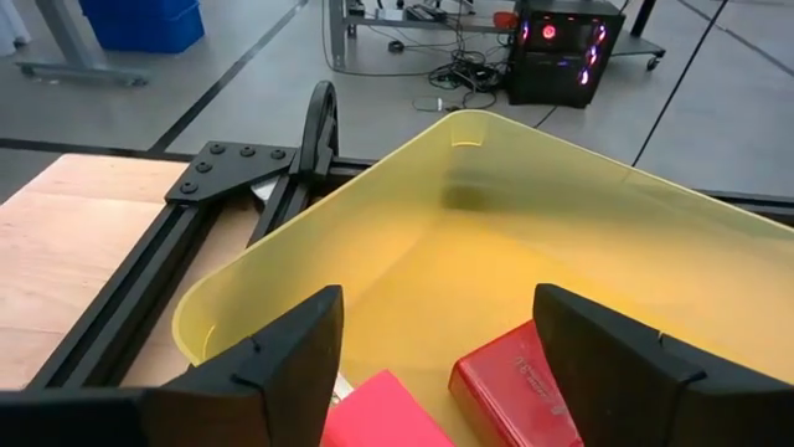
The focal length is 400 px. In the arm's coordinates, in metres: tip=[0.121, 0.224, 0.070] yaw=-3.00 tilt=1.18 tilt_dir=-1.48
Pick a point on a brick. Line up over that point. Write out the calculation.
Brick: pixel (515, 388)
Where the gripper would land: (410, 395)
Gap right in the picture ≈ 0.037 m
Gap up in the picture ≈ 0.000 m
Picture right, in the arm's axes = (cos(yaw), sin(yaw)) = (cos(-3.00), sin(-3.00)) = (-0.990, -0.141)
Picture up, in the arm's axes = (-sin(yaw), cos(yaw)) = (0.141, -0.990)
Move = gap right · picture right + gap up · picture up = 0.037 · (-0.990, -0.141) + 0.000 · (0.141, -0.990) = (-0.037, -0.005) m
New position = tip + move = (0.121, 0.224) + (-0.037, -0.005) = (0.084, 0.219) m
Distance to move = √((-0.037)² + (-0.005)²) = 0.037 m
Lined up before the move (within 0.02 m)? 0.037 ≥ 0.02, so no
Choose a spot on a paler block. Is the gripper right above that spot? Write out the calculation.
Paler block: pixel (381, 416)
Where the gripper would land: (410, 395)
Gap right in the picture ≈ -0.011 m
Gap up in the picture ≈ -0.008 m
Picture right, in the arm's axes = (cos(yaw), sin(yaw)) = (cos(-3.00), sin(-3.00)) = (-0.990, -0.141)
Picture up, in the arm's axes = (-sin(yaw), cos(yaw)) = (0.141, -0.990)
Move = gap right · picture right + gap up · picture up = -0.011 · (-0.990, -0.141) + (-0.008) · (0.141, -0.990) = (0.010, 0.009) m
New position = tip + move = (0.121, 0.224) + (0.010, 0.009) = (0.131, 0.233) m
Distance to move = √(0.010² + 0.009²) = 0.013 m
Lined up (within 0.02 m)? 0.013 < 0.02, so yes
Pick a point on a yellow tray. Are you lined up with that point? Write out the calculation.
Yellow tray: pixel (596, 236)
Where the gripper would land: (410, 395)
Gap right in the picture ≈ 0.103 m
Gap up in the picture ≈ 0.090 m
Picture right, in the arm's axes = (cos(yaw), sin(yaw)) = (cos(-3.00), sin(-3.00)) = (-0.990, -0.141)
Picture up, in the arm's axes = (-sin(yaw), cos(yaw)) = (0.141, -0.990)
Move = gap right · picture right + gap up · picture up = 0.103 · (-0.990, -0.141) + 0.090 · (0.141, -0.990) = (-0.089, -0.104) m
New position = tip + move = (0.121, 0.224) + (-0.089, -0.104) = (0.032, 0.120) m
Distance to move = √((-0.089)² + (-0.104)²) = 0.137 m
Lined up (within 0.02 m)? 0.137 ≥ 0.02, so no
